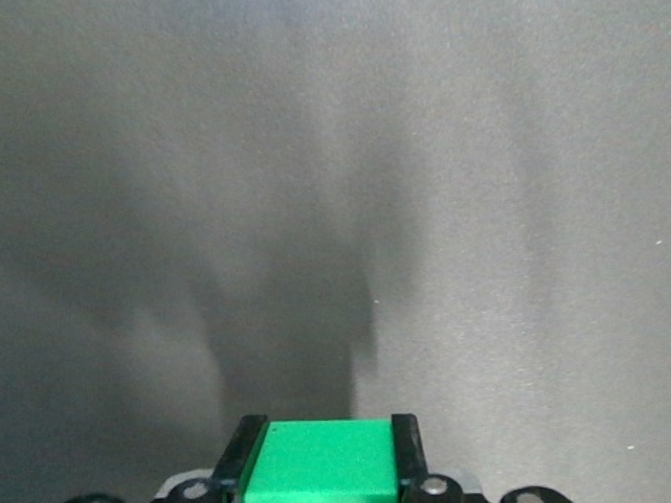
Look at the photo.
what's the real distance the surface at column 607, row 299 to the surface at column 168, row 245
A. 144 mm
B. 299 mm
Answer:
A
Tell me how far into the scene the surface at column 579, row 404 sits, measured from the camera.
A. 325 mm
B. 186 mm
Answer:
B
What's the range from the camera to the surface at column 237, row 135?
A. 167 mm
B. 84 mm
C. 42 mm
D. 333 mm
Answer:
A
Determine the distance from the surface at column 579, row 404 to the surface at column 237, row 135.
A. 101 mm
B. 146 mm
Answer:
B
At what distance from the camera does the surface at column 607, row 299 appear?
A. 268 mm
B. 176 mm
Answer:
B
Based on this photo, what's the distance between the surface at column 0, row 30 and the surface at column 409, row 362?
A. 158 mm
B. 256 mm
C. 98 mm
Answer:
A
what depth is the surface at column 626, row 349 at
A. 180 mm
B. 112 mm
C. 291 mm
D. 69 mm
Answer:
A
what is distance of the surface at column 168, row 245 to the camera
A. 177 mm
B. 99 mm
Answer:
A
